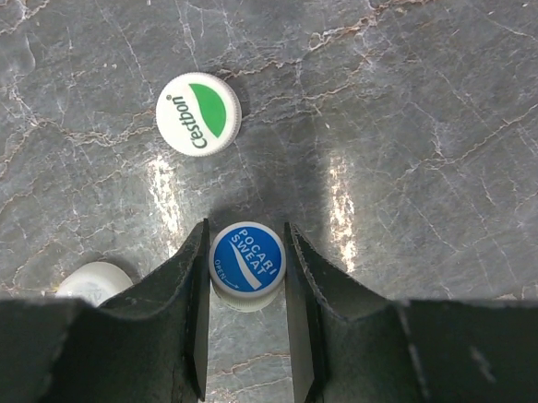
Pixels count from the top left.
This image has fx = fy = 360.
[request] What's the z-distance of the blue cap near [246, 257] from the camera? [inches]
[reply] The camera is 4.9 inches from the blue cap near [246, 257].
